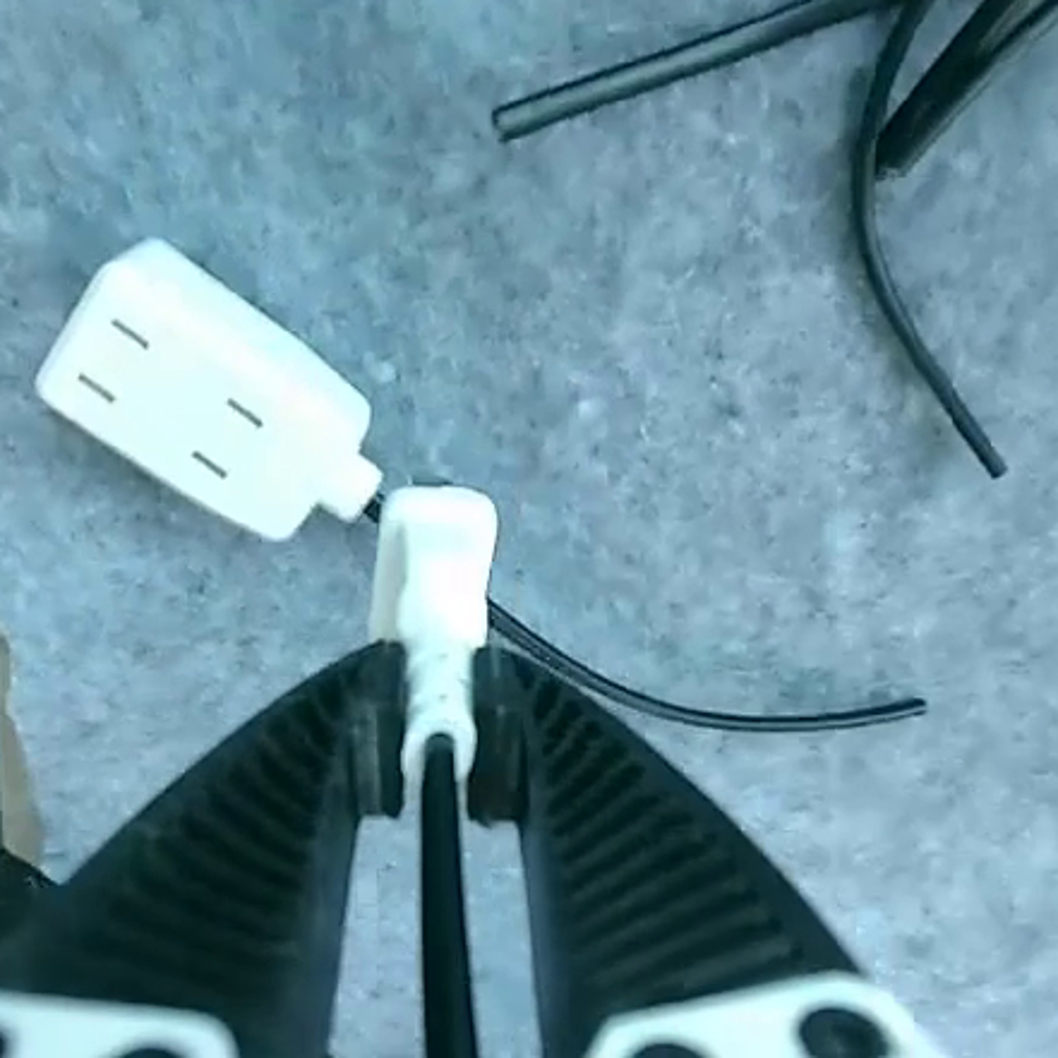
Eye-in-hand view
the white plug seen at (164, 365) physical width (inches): 1.3
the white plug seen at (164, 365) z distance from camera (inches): 7.0
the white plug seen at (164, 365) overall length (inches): 2.2
